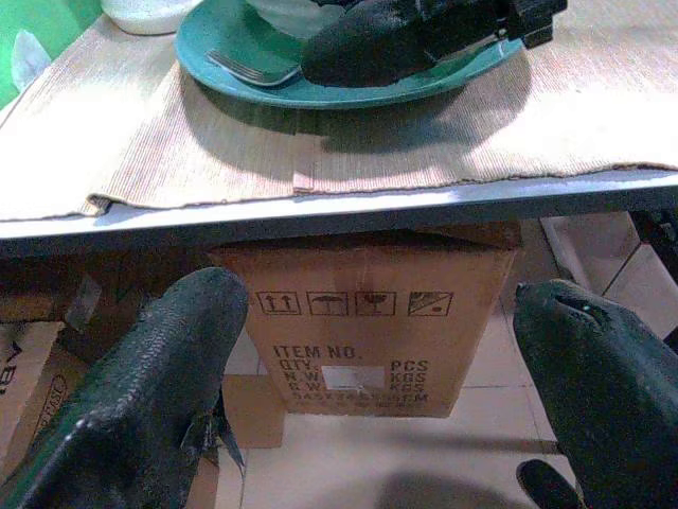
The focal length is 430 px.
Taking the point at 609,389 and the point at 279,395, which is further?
the point at 279,395

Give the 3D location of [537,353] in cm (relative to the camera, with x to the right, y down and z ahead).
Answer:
(4.1, 2.0, 9.1)

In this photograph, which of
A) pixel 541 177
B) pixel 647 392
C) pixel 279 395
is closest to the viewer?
pixel 647 392

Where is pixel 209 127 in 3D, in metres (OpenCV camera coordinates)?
(-0.077, -0.075, 0.253)

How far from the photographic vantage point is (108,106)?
0.946 feet

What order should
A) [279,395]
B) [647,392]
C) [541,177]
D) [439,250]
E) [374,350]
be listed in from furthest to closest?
[279,395] > [374,350] > [439,250] > [541,177] > [647,392]

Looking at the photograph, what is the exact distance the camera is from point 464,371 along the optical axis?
669 mm

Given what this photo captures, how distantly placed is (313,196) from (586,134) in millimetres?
148

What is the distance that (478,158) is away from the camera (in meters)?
0.220

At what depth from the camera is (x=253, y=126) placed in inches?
9.77

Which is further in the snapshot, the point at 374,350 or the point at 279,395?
the point at 279,395

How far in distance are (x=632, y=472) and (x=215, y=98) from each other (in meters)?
0.268

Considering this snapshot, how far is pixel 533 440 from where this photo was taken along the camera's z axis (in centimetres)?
79.9

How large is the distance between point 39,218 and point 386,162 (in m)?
0.182

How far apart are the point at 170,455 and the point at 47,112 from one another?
0.310m

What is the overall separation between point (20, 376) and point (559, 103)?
1.494 ft

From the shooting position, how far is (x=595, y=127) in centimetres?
23.0

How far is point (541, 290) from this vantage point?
0.090m

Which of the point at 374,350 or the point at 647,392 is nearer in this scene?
the point at 647,392

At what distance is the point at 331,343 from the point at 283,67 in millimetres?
383

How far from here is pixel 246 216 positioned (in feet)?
0.675

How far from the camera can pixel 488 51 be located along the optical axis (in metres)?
0.233

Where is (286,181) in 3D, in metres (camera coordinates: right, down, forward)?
(-0.028, -0.038, 0.224)
